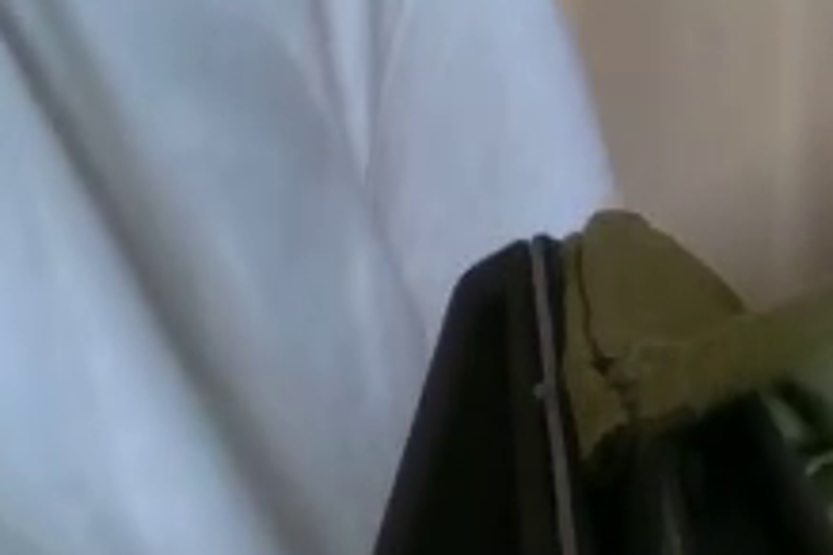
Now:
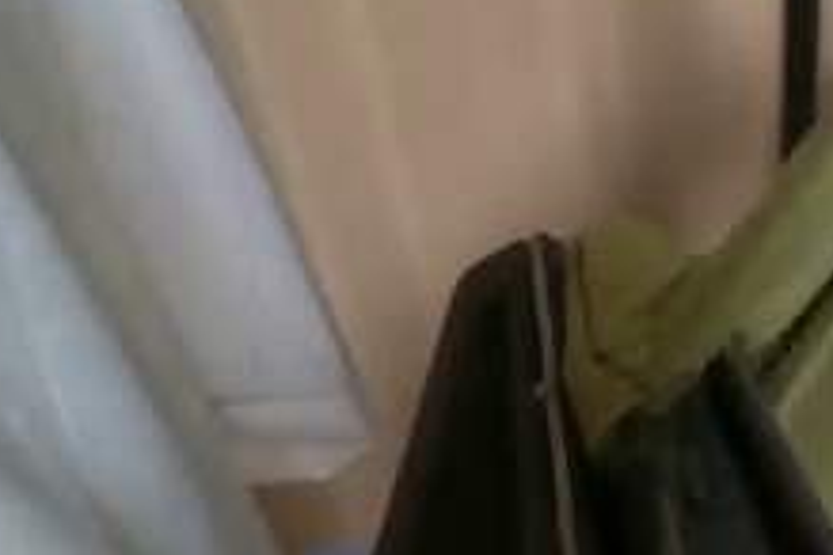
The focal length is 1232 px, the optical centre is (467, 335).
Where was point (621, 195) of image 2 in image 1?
[826, 261]
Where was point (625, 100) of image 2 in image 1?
out of view
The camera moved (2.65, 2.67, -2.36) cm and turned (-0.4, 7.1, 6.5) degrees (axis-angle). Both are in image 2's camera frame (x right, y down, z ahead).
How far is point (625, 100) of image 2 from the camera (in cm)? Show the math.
In image 1: out of view, so can't triangulate
Depth ≈ 98.4 cm
